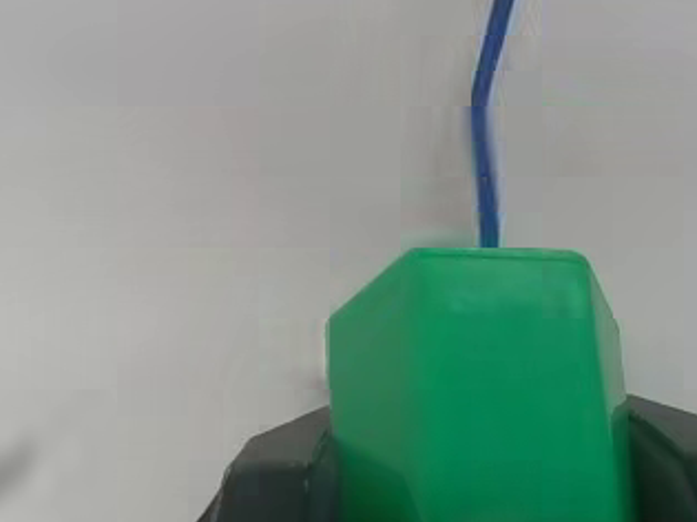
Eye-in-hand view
**What distance separates the small green plastic block at (483, 432) from the camera in mm?**
Roughly 77 millimeters from the viewpoint.

**From where this photo was taken, how far away is the surface at (16, 514) in mm?**
About 99 millimeters from the camera.

**Could you figure out which of the surface at (344, 213) and the surface at (512, 516) is farther away?**
The surface at (344, 213) is the more distant one.

**The surface at (607, 357) — depth in mm?**
It's roughly 86 millimeters from the lens.

